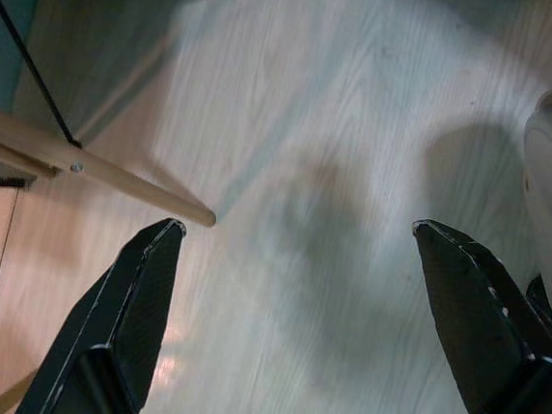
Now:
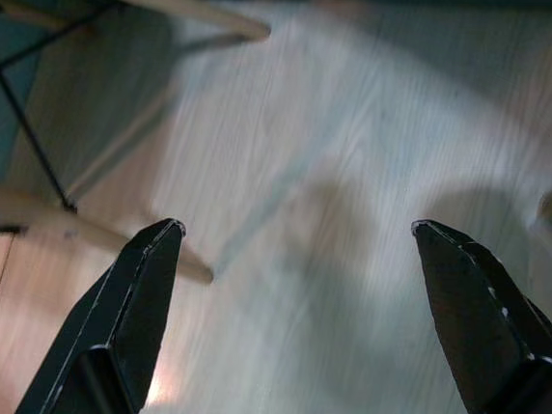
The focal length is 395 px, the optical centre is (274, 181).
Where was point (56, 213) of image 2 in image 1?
[60, 145]
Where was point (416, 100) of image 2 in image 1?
[417, 36]
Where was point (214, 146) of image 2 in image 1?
[215, 90]
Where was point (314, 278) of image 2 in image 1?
[314, 215]
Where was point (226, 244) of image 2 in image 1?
[228, 187]
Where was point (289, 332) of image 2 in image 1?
[290, 268]
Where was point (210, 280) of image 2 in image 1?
[213, 223]
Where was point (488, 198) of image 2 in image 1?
[487, 130]
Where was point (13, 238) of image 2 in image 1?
[18, 192]
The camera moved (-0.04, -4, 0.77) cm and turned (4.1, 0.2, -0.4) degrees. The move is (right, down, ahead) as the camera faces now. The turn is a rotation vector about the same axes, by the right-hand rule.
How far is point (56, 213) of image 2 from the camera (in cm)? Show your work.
Match in image 1: (60, 145)
Lens distortion: small
Corrected for the turn = (60, 145) rotated by (-4.1, -0.2, 0.4) degrees = (59, 172)
Shift in y = 172 - 213 = -41 px
Pixels from centre = 172 - 181 = -9 px
Depth = (focal length · move down - pixels from centre · move ahead) / shift = (395 · (-4) - (-9) · 0.77) / (-41) = (-1580 - (-6.93)) / (-41) = -1573.07 / (-41) = 38.4 cm
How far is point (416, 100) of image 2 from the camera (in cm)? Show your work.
Match in image 1: (417, 36)
Lens distortion: small
Corrected for the turn = (417, 36) rotated by (-4.1, -0.2, 0.4) degrees = (413, 68)
Shift in y = 68 - 100 = -32 px
Pixels from centre = 68 - 181 = -113 px
Depth = (focal length · move down - pixels from centre · move ahead) / shift = (395 · (-4) - (-113) · 0.77) / (-32) = (-1580 - (-87.01)) / (-32) = -1492.99 / (-32) = 46.7 cm
